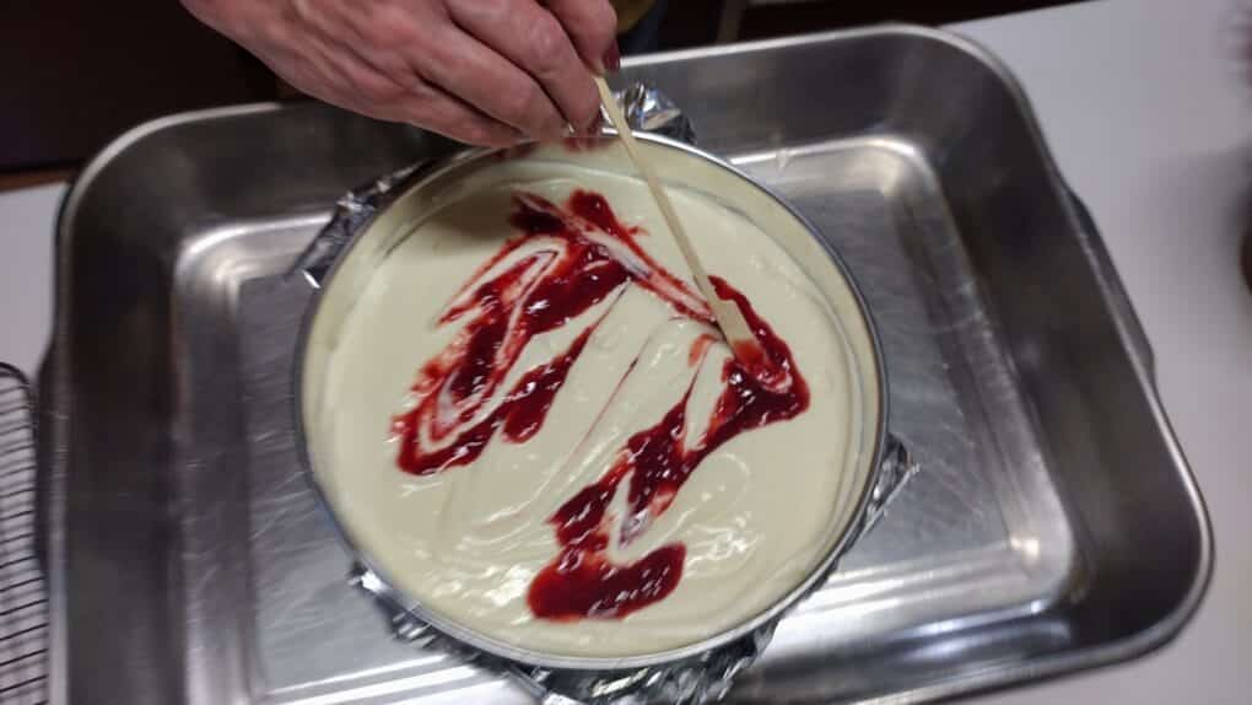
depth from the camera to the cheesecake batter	49.1 centimetres
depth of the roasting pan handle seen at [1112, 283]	51.1 centimetres
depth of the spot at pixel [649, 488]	48.0 centimetres
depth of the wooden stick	49.8 centimetres
